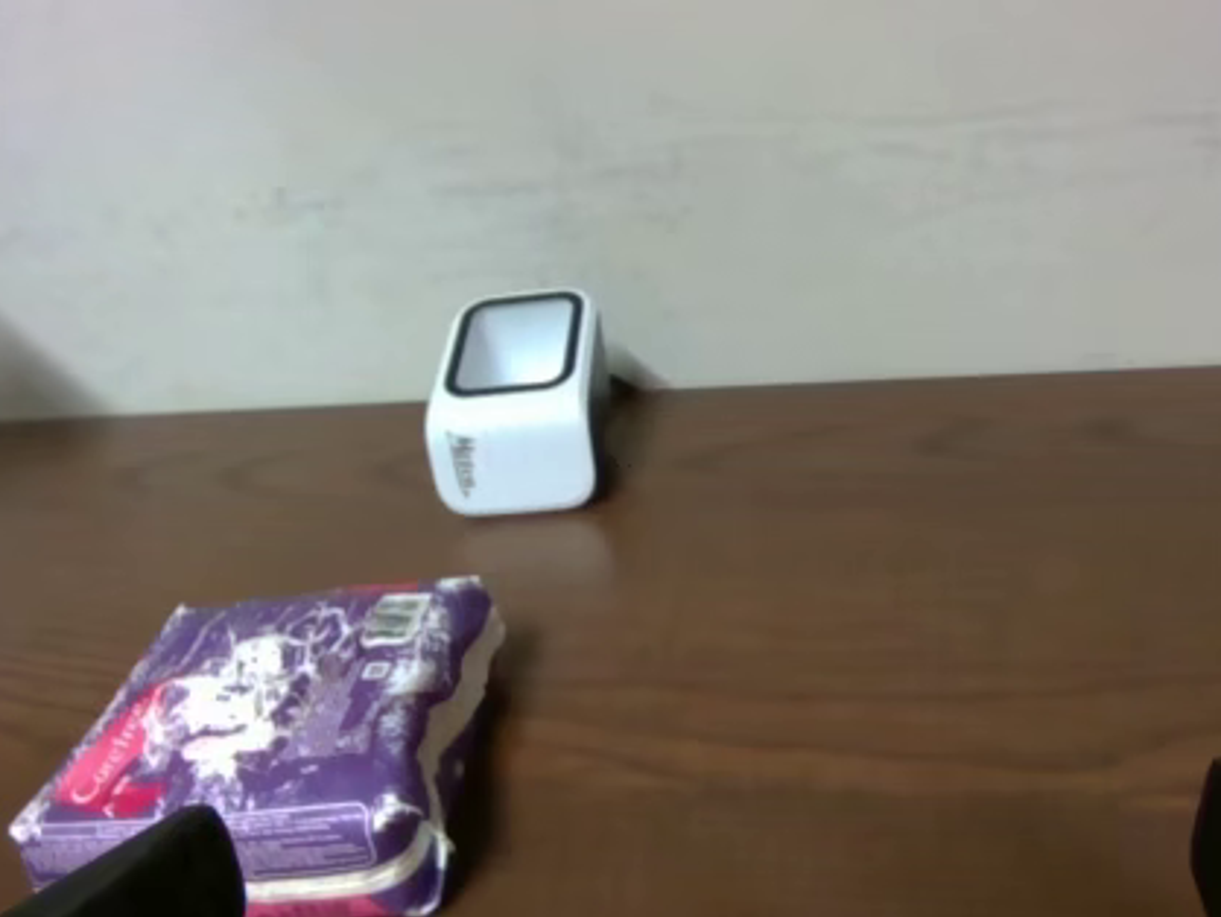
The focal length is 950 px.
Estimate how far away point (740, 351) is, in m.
0.615
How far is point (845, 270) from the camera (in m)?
0.574
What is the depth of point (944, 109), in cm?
51.7
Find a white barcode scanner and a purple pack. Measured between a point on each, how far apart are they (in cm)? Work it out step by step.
White barcode scanner: pixel (518, 392), depth ≈ 49.4 cm
Purple pack: pixel (293, 714), depth ≈ 30.0 cm
Difference in the image plane ≈ 13.3 cm
Depth difference = 49.4 - 30.0 = 19.4 cm
Total distance = √(difference in the image plane² + depth difference²) = √(13.3² + 19.4²) = 23.5 cm
